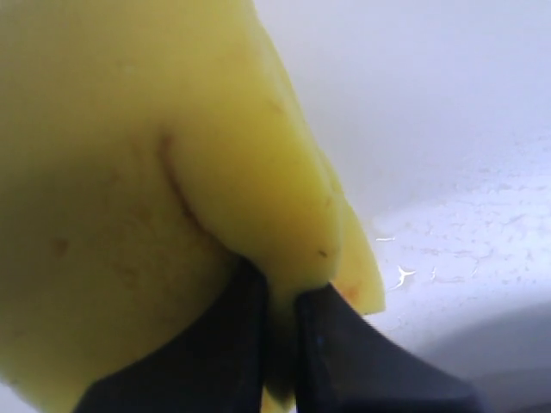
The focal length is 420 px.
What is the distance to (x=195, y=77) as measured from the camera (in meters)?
0.11

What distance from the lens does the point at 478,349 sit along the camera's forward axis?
0.15m

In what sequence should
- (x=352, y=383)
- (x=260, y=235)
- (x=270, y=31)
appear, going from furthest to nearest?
(x=270, y=31)
(x=260, y=235)
(x=352, y=383)

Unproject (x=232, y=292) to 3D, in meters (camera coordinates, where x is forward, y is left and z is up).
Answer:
(0.094, 0.009, -0.023)

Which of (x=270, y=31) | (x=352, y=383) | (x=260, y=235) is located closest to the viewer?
(x=352, y=383)

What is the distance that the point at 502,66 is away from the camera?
0.439 ft

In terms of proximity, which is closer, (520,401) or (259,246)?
(259,246)

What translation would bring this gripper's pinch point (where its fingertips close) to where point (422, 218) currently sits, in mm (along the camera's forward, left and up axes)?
(29, -50, 23)

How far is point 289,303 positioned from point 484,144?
9.1 cm

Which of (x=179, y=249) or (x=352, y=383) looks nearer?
(x=352, y=383)

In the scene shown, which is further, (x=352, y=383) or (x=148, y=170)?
(x=148, y=170)

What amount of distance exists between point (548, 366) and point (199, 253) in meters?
0.13

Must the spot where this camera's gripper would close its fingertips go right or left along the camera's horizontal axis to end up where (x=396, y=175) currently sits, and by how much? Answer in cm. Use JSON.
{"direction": "right", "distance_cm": 4.1}

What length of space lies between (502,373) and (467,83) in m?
0.11

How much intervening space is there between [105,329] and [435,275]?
11.0cm

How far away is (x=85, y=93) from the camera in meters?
0.11

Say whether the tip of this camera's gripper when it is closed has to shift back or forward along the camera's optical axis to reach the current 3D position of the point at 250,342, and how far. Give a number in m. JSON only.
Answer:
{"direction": "back", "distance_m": 0.048}

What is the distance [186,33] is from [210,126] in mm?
24

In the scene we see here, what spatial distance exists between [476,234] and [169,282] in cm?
10.3

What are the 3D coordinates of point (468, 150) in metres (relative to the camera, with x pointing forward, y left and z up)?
(0.141, -0.064, 0.013)

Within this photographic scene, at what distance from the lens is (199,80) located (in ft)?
0.36

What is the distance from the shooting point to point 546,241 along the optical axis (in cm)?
14.4

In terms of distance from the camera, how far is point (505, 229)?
144 mm

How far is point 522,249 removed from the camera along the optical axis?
0.14m

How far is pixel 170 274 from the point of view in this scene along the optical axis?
11.5 centimetres

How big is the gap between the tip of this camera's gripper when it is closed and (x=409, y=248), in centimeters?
5.7

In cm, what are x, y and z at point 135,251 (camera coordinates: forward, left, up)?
(11.4, 3.7, -1.7)
